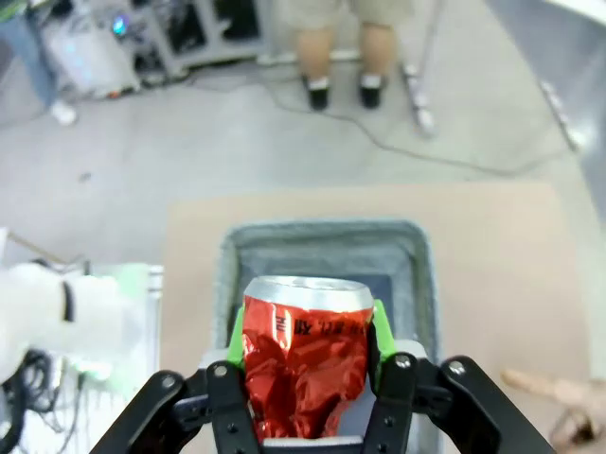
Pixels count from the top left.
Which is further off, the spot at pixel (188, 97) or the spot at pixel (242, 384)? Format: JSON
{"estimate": "spot at pixel (188, 97)"}

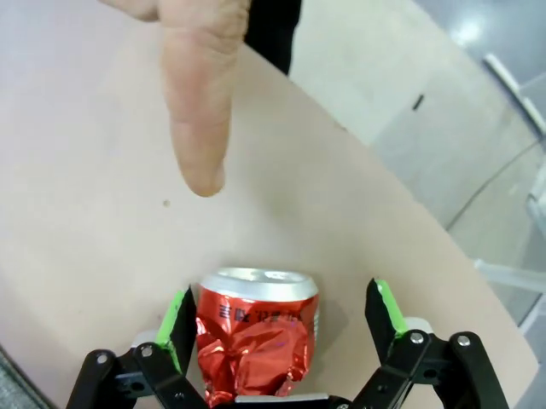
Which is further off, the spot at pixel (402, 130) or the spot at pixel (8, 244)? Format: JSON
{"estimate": "spot at pixel (402, 130)"}

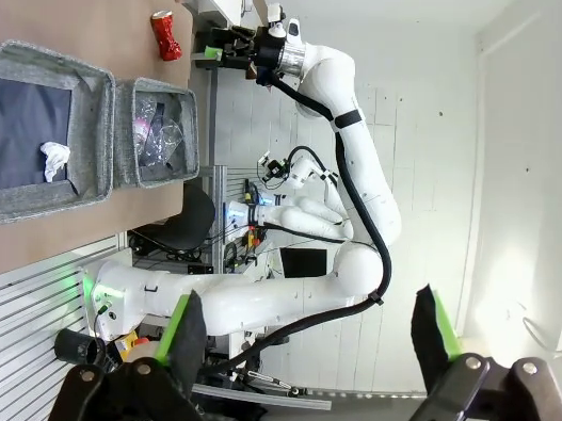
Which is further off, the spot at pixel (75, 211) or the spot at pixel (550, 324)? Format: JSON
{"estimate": "spot at pixel (550, 324)"}

